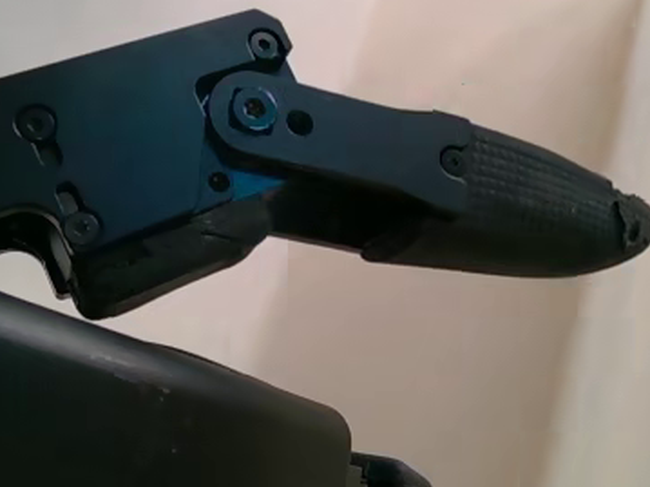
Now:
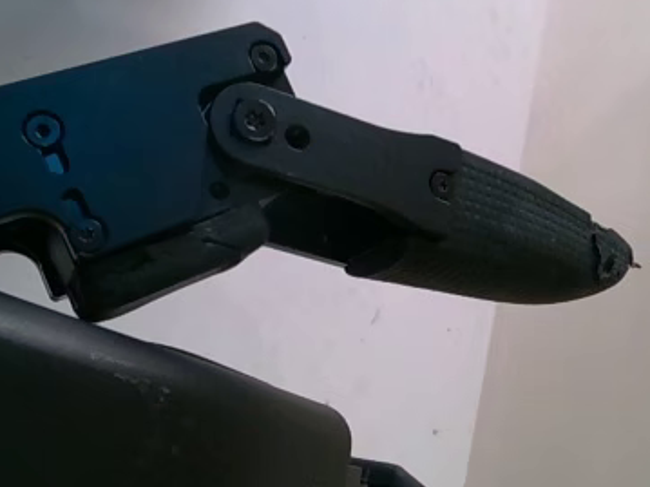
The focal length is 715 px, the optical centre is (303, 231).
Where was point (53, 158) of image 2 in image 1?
on the gripper
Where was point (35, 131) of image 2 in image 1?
on the gripper
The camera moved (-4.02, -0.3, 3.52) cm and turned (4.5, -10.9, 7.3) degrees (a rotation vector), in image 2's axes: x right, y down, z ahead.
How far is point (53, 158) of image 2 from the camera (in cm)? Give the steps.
In image 1: it moves with the camera, so can't triangulate
Depth ≈ 7.5 cm
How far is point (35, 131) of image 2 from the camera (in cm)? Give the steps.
In image 1: it moves with the camera, so can't triangulate
Depth ≈ 7.5 cm
